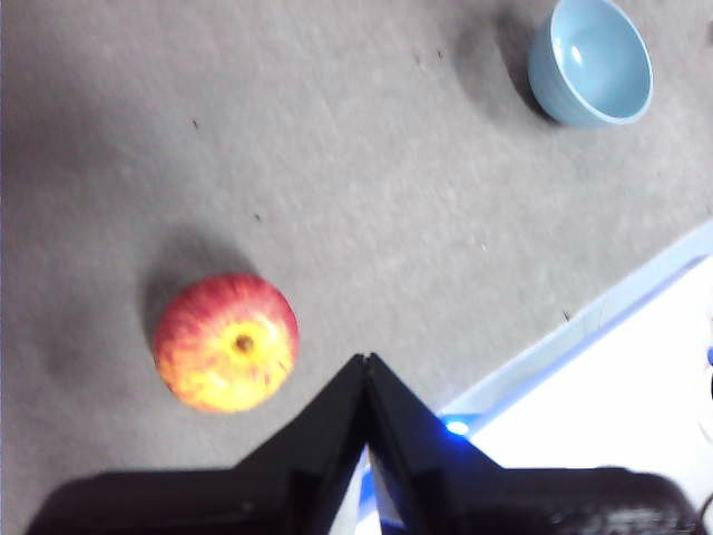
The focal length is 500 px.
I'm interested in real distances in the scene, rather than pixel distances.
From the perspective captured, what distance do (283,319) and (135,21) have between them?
8.63 inches

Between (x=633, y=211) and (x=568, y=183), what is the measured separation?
0.267ft

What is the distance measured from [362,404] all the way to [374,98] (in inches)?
12.78

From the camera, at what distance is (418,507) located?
0.067 m

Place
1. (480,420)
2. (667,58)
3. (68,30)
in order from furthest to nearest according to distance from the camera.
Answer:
1. (667,58)
2. (480,420)
3. (68,30)

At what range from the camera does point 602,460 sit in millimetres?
427

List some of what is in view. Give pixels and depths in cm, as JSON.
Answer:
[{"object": "deep blue ridged bowl", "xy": [591, 61], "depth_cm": 47.7}]

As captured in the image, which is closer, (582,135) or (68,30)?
(68,30)

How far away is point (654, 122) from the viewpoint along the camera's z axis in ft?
1.727

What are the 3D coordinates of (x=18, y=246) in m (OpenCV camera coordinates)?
(-0.191, -0.012, 0.281)

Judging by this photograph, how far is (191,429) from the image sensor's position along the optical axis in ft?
0.985

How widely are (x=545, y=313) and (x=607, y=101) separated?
0.672ft

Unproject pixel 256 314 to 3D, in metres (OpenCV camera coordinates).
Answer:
(-0.057, 0.025, 0.269)

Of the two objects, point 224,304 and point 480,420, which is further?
point 480,420

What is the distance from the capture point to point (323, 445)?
3.37 inches

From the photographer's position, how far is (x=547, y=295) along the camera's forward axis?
428 millimetres

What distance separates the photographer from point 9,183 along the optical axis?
0.931ft

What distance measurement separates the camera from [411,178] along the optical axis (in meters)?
0.393
